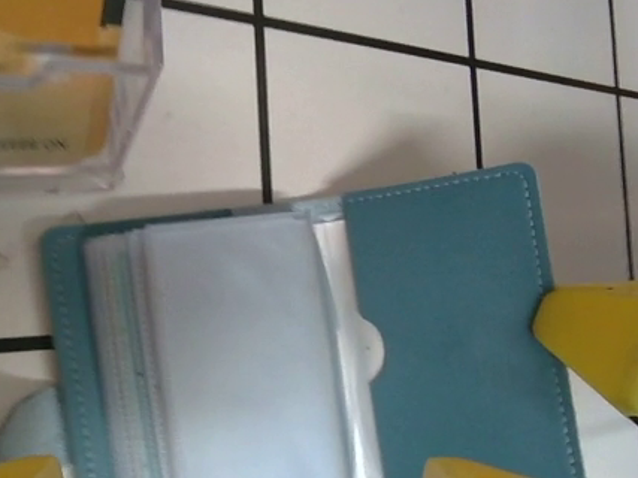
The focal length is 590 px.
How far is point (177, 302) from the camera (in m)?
0.162
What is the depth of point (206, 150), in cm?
18.2
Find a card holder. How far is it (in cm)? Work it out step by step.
Position in the image: (432, 274)
Edges: (65, 422), (539, 346)
Size in pixels = √((539 - 65)² + (422 - 346)²) = 480 px
Real size ≈ 13.8 cm
Depth = focal length × real size / size in pixels = 590 × 13.8 / 480 = 17.0 cm
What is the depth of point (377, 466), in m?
0.191
